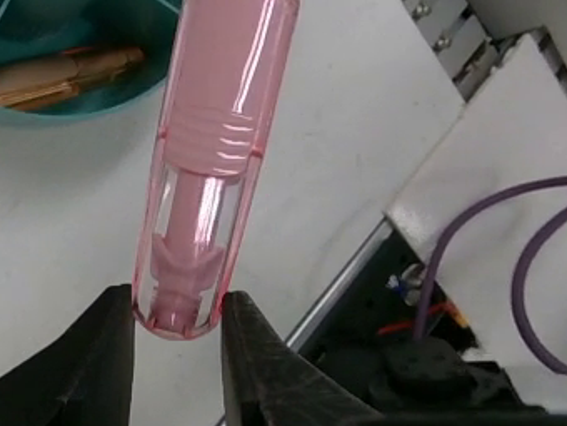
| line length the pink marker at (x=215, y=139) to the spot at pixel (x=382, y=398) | 22.6 cm. |
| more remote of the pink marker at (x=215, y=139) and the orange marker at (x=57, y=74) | The orange marker. |
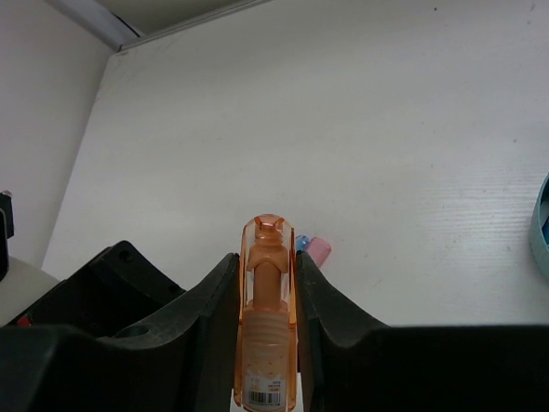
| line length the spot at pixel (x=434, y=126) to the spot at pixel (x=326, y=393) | 44.1 cm. |
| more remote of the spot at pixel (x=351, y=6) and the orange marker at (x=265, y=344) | The spot at pixel (x=351, y=6). |
